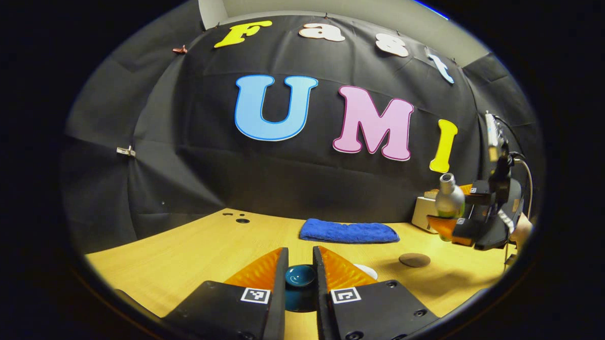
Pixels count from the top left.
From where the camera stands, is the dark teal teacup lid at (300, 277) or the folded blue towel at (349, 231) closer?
the dark teal teacup lid

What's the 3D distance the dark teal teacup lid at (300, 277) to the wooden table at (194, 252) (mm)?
312 millimetres

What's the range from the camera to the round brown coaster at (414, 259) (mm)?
287 millimetres

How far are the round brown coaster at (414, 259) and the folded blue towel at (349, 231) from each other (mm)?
262 millimetres

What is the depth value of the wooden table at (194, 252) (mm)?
254 millimetres

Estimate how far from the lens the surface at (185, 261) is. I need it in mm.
205 millimetres

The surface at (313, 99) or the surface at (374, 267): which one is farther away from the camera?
the surface at (313, 99)

